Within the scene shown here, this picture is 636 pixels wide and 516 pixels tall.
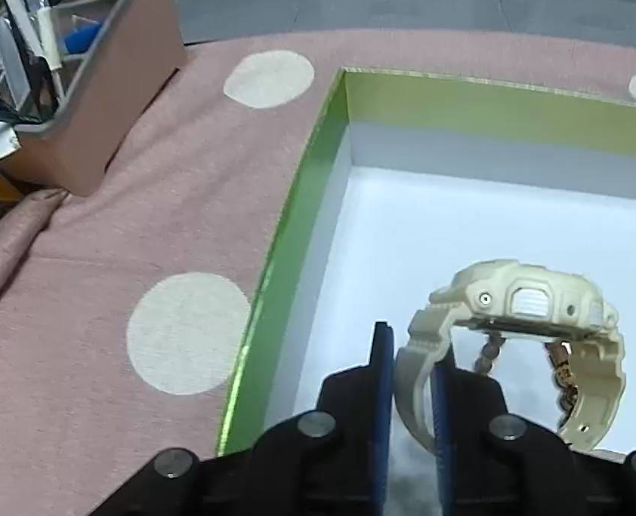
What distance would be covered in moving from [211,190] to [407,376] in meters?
0.21

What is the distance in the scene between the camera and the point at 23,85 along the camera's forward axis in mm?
264

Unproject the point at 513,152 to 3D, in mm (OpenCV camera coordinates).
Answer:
(105, -57, 232)

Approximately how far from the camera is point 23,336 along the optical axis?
0.801 ft

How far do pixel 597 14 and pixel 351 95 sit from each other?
1.42 meters

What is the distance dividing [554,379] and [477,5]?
1337mm

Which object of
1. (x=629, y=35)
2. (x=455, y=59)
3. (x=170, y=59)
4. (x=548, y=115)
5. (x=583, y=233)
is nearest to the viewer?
(x=548, y=115)

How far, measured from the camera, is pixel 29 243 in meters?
0.28

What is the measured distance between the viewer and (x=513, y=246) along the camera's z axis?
23.3 centimetres

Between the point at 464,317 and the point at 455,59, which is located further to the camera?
the point at 455,59

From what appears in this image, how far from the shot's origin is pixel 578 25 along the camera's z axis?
1110 millimetres

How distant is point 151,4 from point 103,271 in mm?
200

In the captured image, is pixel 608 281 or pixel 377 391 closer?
pixel 377 391

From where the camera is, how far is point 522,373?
0.642ft

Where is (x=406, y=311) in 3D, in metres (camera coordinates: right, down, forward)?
(0.043, 0.027, 0.223)

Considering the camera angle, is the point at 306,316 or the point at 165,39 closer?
the point at 306,316

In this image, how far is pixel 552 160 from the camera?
228mm

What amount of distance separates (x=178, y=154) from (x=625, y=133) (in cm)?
28.0

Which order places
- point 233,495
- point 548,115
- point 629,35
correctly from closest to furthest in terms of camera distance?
point 233,495 < point 548,115 < point 629,35

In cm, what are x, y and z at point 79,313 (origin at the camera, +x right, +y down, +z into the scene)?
(-14.3, 3.5, 24.9)

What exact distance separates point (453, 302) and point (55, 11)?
0.37m

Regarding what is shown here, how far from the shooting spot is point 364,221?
255 mm

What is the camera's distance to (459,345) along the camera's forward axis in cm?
20.9
